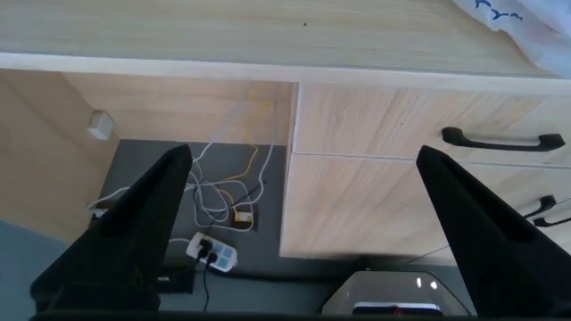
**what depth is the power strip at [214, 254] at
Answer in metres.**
0.985

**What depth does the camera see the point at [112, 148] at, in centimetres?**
111.9

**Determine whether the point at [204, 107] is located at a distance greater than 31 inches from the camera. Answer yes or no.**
yes

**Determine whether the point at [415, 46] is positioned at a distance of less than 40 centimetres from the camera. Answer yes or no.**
yes

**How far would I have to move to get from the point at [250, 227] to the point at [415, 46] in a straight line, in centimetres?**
88.5

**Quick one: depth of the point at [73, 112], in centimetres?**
92.3

